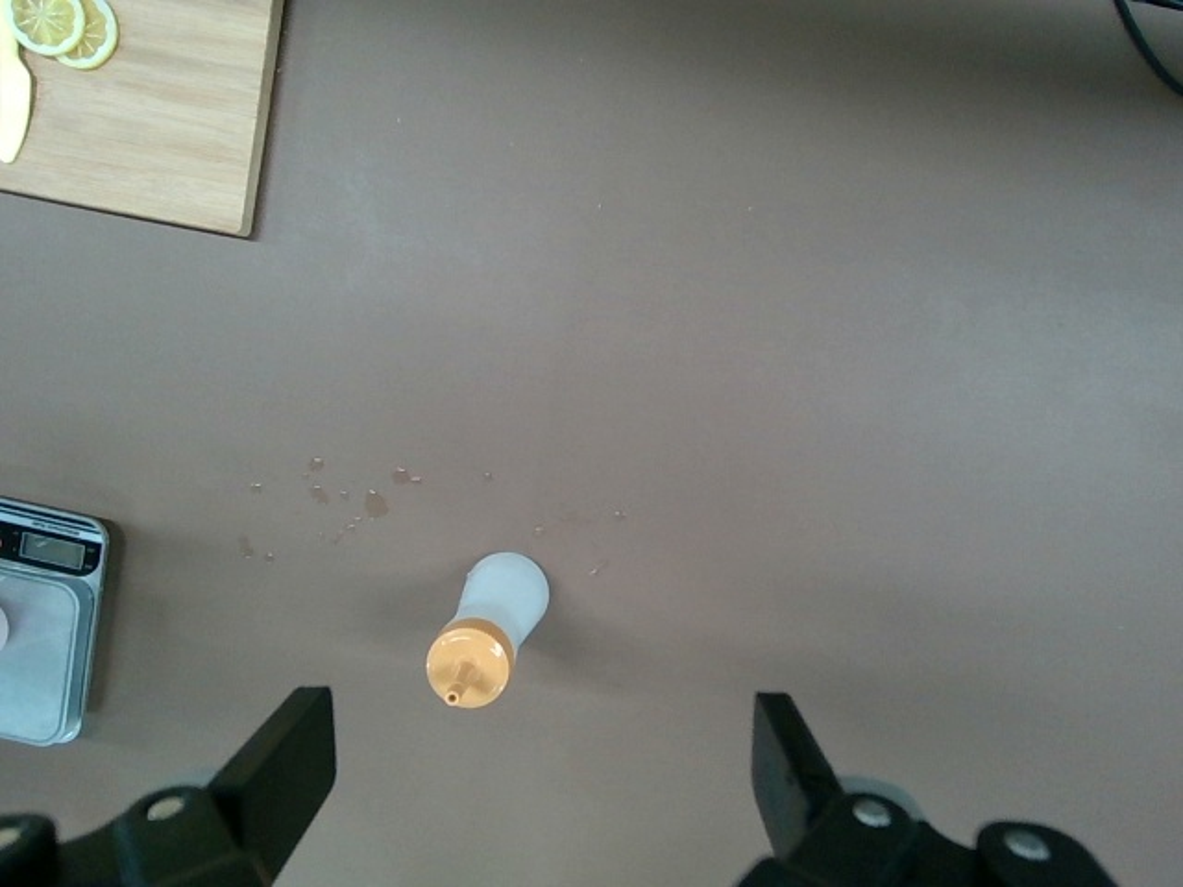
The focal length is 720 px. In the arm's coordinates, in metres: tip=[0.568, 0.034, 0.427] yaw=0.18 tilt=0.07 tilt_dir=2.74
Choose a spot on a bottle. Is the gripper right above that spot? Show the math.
Bottle: at (507, 590)
Spot straight below the gripper: (608, 477)
Error right in the image ≈ -0.074 m
Error up in the image ≈ -0.077 m
Image right, in the arm's axes = (cos(yaw), sin(yaw)) = (cos(0.18), sin(0.18)) = (0.984, 0.179)
Image up, in the arm's axes = (-sin(yaw), cos(yaw)) = (-0.179, 0.984)
Move = error right × image right + error up × image up = -0.074 × (0.984, 0.179) + (-0.077) × (-0.179, 0.984) = (-0.059, -0.089) m
Target = tip + move = (0.568, 0.034) + (-0.059, -0.089) = (0.509, -0.055) m
Distance to move = √((-0.059)² + (-0.089)²) = 0.107 m
Lined up (within 0.02 m)? 0.107 ≥ 0.02, so no
